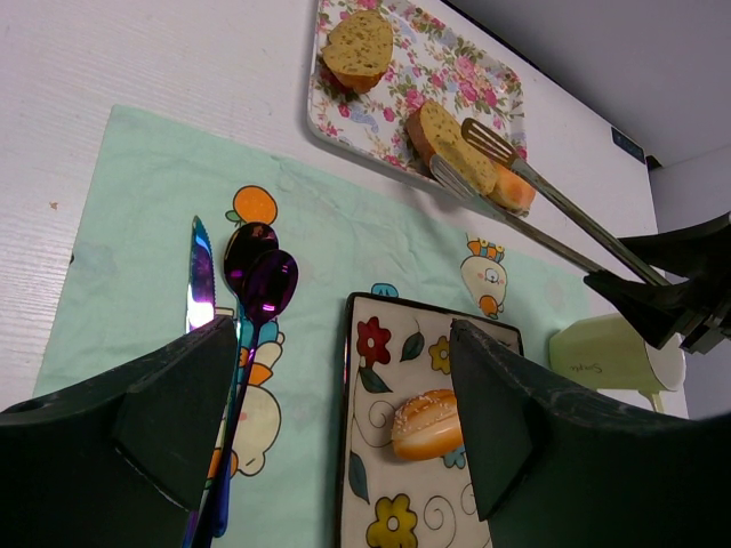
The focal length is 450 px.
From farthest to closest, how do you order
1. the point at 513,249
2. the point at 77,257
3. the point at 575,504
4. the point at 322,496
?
the point at 513,249 > the point at 322,496 > the point at 77,257 > the point at 575,504

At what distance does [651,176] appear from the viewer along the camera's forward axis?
2.796 ft

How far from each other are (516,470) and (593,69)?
0.754 meters

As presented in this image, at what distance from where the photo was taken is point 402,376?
379 millimetres

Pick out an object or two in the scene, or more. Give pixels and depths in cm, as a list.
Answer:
- floral tray (457,80): 52.7 cm
- knife (200,274): 31.1 cm
- bread (462,154): 45.0 cm

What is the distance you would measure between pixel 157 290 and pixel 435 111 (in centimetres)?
31.7

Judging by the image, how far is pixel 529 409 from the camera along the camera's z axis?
79 mm

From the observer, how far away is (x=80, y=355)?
26.3cm

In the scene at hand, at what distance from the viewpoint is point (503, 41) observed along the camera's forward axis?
0.649 m

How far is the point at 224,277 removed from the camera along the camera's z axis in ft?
1.055

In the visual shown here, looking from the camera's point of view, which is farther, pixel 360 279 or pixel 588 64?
pixel 588 64

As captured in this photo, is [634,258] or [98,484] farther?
[634,258]

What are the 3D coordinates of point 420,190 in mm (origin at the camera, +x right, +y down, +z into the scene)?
(65, -89, 455)

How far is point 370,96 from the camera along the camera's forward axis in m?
0.441

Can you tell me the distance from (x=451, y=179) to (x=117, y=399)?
1.264 feet

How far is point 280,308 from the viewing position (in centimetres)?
32.5

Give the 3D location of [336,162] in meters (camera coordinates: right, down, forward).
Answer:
(-0.018, -0.104, 0.402)

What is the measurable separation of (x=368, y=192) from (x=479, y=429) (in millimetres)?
325
